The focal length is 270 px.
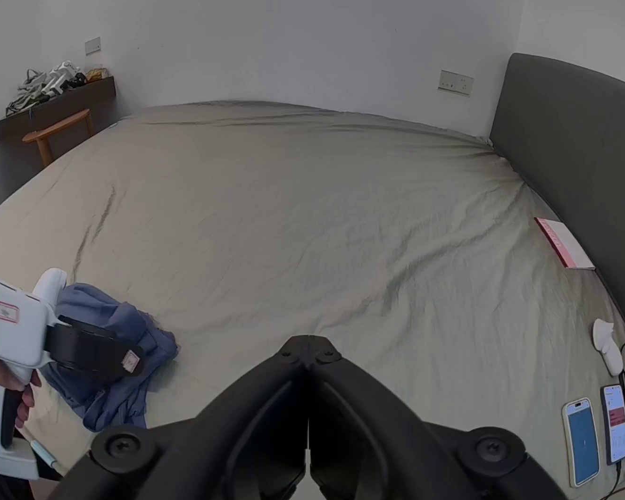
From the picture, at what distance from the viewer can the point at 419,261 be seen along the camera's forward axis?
1.599ft

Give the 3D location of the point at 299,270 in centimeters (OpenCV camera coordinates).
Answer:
(-2.2, 3.6, 45.8)

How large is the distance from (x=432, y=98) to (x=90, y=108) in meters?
1.958

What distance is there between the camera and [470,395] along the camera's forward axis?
300 mm

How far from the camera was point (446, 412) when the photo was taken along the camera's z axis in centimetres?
28.8

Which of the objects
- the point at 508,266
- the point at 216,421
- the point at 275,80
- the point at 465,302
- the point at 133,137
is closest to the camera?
the point at 216,421

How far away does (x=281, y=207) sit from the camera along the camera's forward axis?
1.924ft

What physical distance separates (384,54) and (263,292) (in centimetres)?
120.3

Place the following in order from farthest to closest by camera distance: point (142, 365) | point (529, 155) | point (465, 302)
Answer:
point (529, 155), point (465, 302), point (142, 365)

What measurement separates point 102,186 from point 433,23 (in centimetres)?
147.7

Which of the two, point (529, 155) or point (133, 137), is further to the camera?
point (133, 137)

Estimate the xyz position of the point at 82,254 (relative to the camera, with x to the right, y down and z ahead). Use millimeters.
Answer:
(-490, 22, 433)

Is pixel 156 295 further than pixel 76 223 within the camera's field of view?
No

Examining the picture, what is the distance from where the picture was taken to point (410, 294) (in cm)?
43.1

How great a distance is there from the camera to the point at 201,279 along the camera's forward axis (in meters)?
0.428

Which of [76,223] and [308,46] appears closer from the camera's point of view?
[76,223]

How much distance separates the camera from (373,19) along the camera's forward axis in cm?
88.3

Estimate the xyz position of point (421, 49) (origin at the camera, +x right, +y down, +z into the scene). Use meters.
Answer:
(0.515, -0.921, 0.939)

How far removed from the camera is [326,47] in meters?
1.011

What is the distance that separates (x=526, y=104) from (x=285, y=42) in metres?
1.137

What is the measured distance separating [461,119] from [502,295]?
3.633ft

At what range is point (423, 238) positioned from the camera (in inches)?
21.10

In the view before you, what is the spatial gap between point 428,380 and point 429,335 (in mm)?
75
